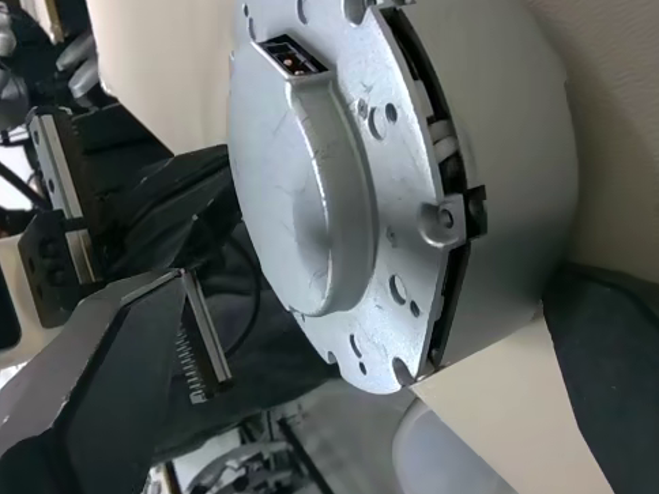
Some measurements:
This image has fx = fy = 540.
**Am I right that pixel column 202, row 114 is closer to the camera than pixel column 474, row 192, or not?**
No

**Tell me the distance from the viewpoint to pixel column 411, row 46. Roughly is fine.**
Somewhere near 8 centimeters.

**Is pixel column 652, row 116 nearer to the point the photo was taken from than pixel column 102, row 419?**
No

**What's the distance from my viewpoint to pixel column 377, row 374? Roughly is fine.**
I'd estimate 12 centimeters.

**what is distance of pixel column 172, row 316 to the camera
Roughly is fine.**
Roughly 9 centimeters from the viewpoint.

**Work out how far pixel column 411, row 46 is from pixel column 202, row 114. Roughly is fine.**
Just about 24 centimeters.

